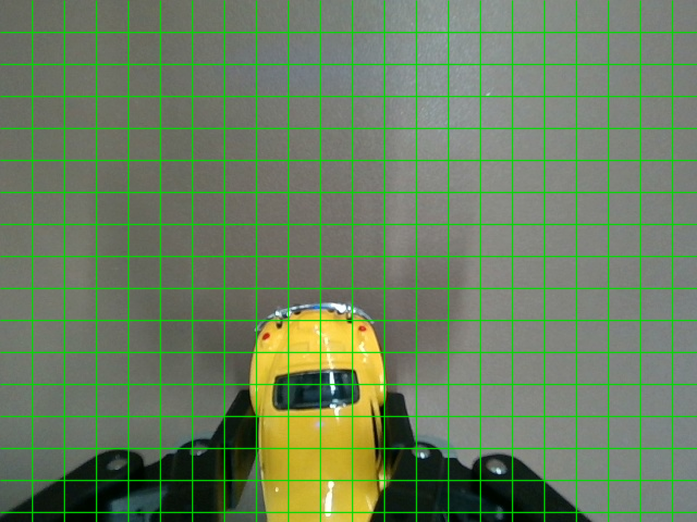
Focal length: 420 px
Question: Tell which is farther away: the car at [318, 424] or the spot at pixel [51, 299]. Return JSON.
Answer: {"result": "spot at pixel [51, 299]"}

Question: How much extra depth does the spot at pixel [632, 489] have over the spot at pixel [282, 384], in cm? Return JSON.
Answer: {"result_cm": 3.4}

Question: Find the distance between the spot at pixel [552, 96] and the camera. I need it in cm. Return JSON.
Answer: {"result_cm": 15.5}

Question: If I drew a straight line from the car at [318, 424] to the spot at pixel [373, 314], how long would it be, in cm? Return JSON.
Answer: {"result_cm": 4.7}

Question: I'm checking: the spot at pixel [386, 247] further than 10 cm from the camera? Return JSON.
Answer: {"result": true}

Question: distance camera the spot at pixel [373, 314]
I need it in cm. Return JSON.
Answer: {"result_cm": 15.8}

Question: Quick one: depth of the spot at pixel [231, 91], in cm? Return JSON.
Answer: {"result_cm": 15.3}

